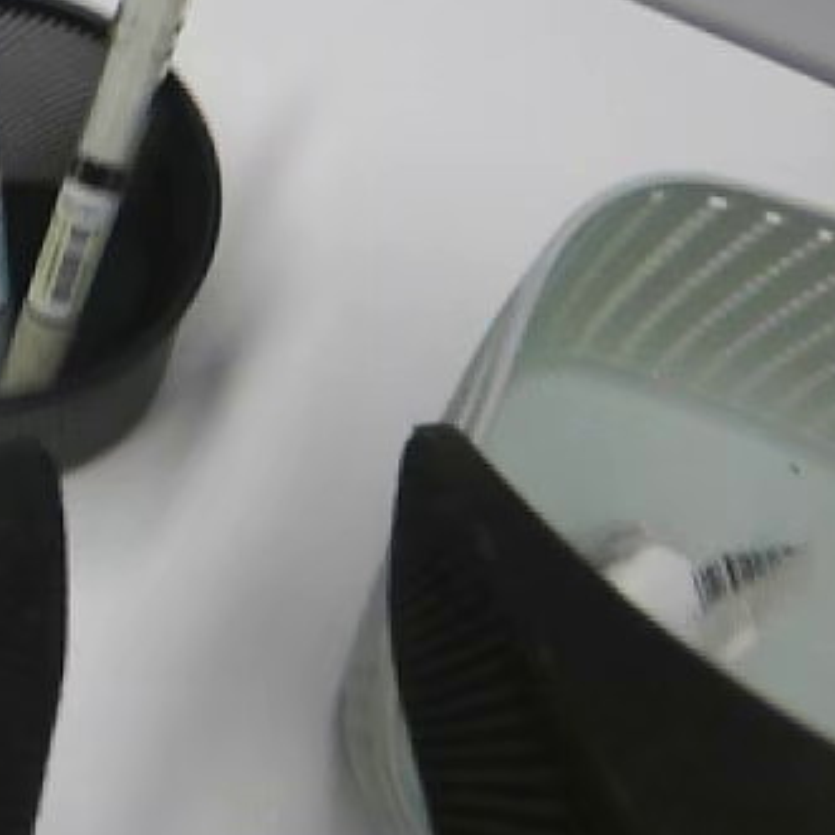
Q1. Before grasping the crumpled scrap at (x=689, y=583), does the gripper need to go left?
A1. No

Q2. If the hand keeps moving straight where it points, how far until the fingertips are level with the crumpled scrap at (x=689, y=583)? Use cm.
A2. 14.3 centimeters

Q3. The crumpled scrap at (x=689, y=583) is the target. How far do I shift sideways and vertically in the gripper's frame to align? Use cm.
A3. Right: 11.3 centimeters and down: 12.3 centimeters

